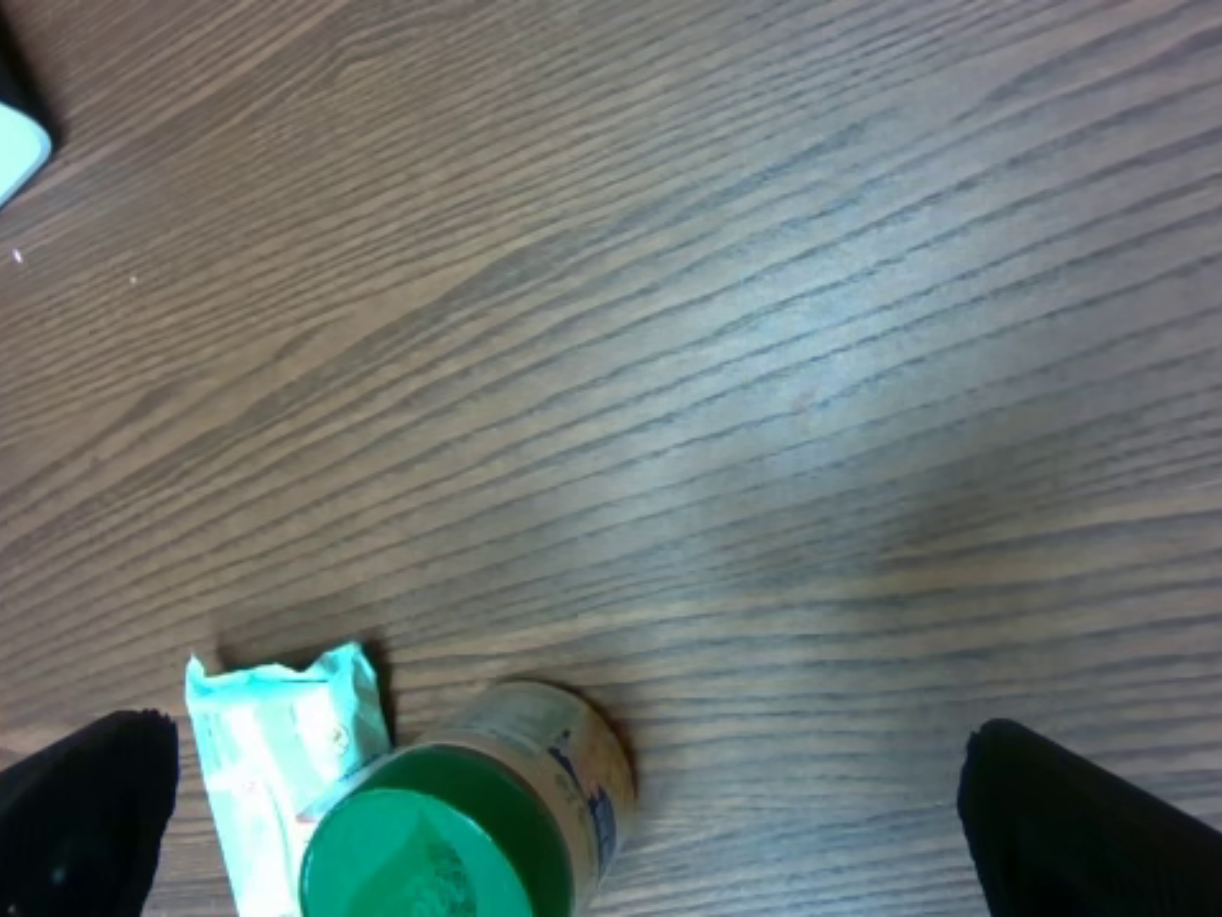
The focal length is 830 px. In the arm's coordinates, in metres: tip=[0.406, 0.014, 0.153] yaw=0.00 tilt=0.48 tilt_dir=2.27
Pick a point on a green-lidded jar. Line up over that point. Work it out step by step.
Green-lidded jar: at (479, 831)
Spot straight below the gripper: (744, 541)
Offset right in the picture ≈ -0.048 m
Offset up in the picture ≈ -0.056 m
Picture right, in the arm's axes = (cos(yaw), sin(yaw)) = (cos(0.00), sin(0.00)) = (1.000, 0.000)
Picture up, in the arm's axes = (-sin(yaw), cos(yaw)) = (0.000, 1.000)
Move = offset right * picture right + offset up * picture up = -0.048 * (1.000, 0.000) + (-0.056) * (0.000, 1.000) = (-0.048, -0.056) m
New position = tip + move = (0.406, 0.014) + (-0.048, -0.056) = (0.358, -0.042) m
Distance to move = sqrt((-0.048)^2 + (-0.056)^2) = 0.074 m
Lined up to begin with (within 0.02 m)? 0.074 >= 0.02, so no
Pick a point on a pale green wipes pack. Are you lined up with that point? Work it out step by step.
Pale green wipes pack: at (291, 734)
Spot straight below the gripper: (744, 541)
Offset right in the picture ≈ -0.143 m
Offset up in the picture ≈ -0.068 m
Picture right, in the arm's axes = (cos(yaw), sin(yaw)) = (cos(0.00), sin(0.00)) = (1.000, 0.000)
Picture up, in the arm's axes = (-sin(yaw), cos(yaw)) = (0.000, 1.000)
Move = offset right * picture right + offset up * picture up = -0.143 * (1.000, 0.000) + (-0.068) * (0.000, 1.000) = (-0.143, -0.068) m
New position = tip + move = (0.406, 0.014) + (-0.143, -0.068) = (0.263, -0.054) m
Distance to move = sqrt((-0.143)^2 + (-0.068)^2) = 0.158 m
Lined up (within 0.02 m)? 0.158 >= 0.02, so no
